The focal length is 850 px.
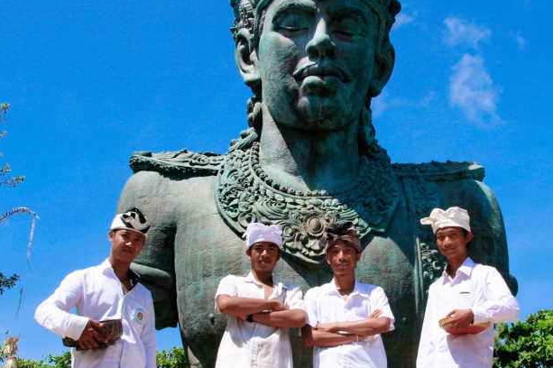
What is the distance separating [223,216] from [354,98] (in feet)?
4.20

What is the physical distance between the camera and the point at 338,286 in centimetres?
475

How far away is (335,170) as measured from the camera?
636cm

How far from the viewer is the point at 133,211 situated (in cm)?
480

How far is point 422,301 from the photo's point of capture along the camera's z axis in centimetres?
583

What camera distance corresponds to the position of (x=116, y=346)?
438cm

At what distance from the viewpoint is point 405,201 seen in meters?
6.26

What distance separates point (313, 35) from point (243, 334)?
2.48 metres

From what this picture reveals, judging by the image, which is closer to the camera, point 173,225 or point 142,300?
point 142,300

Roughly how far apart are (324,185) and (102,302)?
225cm

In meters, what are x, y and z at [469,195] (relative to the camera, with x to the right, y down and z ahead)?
(1.46, 0.08, 6.34)

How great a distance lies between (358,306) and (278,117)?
6.82 feet

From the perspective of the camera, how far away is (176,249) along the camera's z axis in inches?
246

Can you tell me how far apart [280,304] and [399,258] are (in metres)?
1.62

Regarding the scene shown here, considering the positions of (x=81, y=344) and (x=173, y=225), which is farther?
(x=173, y=225)

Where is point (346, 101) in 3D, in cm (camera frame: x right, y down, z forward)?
(51, -60, 617)

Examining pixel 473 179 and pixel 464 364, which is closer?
pixel 464 364

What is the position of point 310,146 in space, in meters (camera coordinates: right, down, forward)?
(0.26, -0.28, 6.39)

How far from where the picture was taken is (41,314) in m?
4.29

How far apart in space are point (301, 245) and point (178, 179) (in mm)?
1201

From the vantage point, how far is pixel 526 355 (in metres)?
22.7
